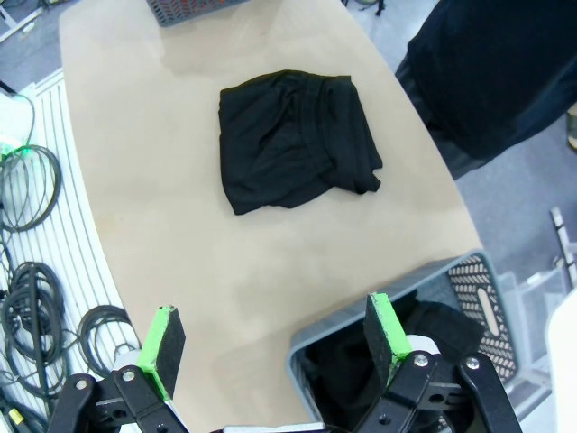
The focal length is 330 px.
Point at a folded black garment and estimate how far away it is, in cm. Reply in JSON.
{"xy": [293, 141], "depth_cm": 48.2}
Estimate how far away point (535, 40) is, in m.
0.332
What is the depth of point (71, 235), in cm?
62.9
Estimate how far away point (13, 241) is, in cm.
61.7
